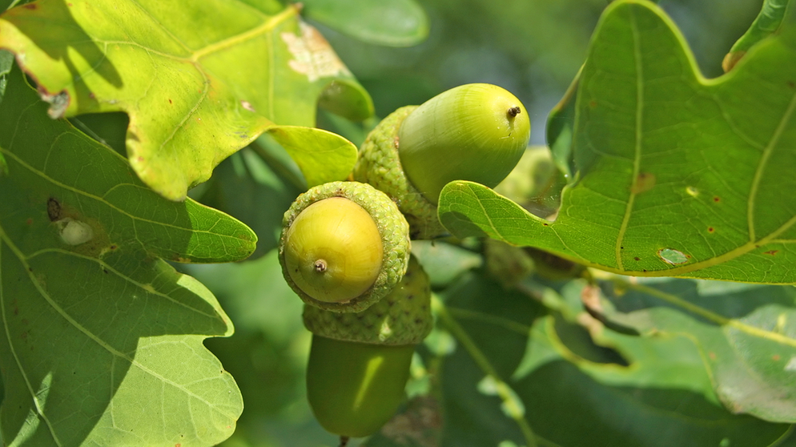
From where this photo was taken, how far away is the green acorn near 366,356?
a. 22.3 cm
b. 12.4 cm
b. 12.4 cm
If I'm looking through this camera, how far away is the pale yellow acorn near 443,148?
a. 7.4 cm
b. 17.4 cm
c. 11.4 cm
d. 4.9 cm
c. 11.4 cm
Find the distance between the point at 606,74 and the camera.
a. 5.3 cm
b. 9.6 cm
b. 9.6 cm
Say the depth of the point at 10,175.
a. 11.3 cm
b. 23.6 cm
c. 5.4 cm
a. 11.3 cm
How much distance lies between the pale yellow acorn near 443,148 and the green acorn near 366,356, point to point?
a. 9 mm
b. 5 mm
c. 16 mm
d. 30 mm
d. 30 mm
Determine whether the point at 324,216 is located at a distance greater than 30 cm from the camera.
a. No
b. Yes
a. No
